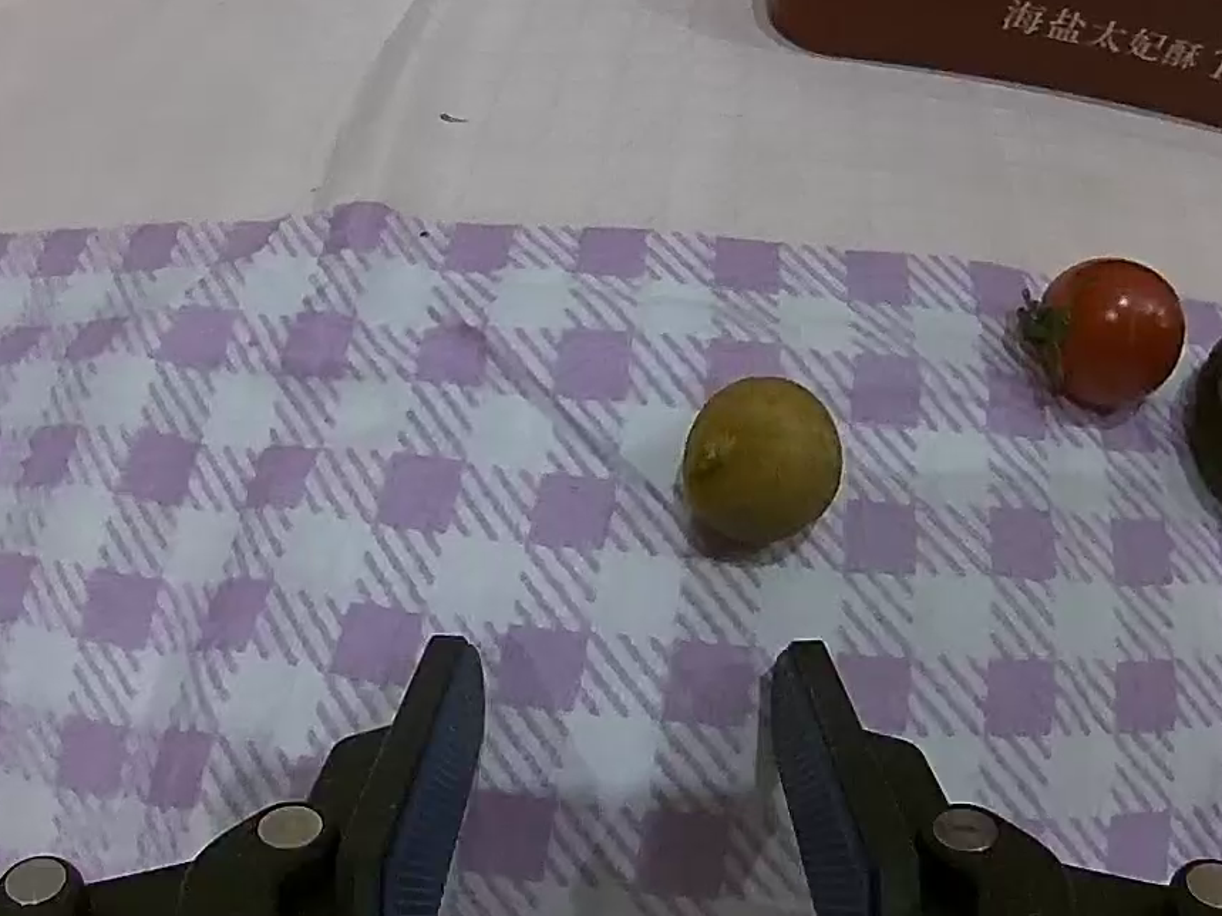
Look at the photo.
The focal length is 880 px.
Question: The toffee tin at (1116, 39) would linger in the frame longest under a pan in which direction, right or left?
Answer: right

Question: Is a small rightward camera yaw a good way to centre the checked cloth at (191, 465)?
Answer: no

